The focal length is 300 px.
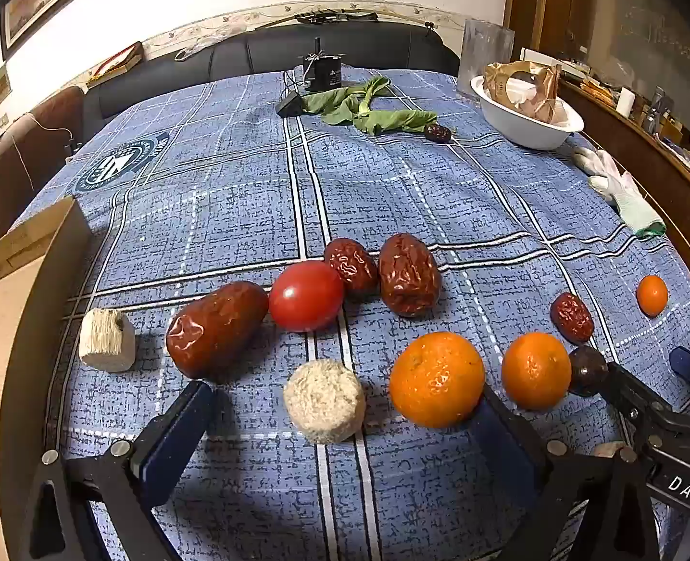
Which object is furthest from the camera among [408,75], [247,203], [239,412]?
[408,75]

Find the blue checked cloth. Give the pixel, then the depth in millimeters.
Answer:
(244, 205), 181 millimeters

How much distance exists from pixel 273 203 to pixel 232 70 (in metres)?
1.19

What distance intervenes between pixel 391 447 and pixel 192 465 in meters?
0.08

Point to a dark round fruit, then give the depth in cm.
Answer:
[587,371], 9.7 cm

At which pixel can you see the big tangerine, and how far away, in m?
(437, 379), 0.088 m

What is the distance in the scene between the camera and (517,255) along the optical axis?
0.16 m

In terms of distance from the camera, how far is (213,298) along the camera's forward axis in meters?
0.11

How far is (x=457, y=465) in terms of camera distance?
0.296 feet

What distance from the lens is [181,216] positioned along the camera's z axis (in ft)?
0.59

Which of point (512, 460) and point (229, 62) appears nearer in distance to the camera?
point (512, 460)

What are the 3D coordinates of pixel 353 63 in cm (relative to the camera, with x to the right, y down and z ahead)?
(3.8, -88.4, 96.5)

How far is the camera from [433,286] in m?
0.12

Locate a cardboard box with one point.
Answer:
(14, 282)

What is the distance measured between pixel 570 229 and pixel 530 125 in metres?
0.13

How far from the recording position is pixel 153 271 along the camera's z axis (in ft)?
0.49

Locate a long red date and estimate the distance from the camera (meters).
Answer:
(216, 328), 0.101 meters

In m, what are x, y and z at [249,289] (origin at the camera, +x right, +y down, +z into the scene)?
(-0.039, 0.003, 0.116)

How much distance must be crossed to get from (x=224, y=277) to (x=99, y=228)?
151 mm

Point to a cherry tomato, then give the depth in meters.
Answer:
[306,296], 0.114 meters

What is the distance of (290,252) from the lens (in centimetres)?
15.9

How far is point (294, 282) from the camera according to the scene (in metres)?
0.12
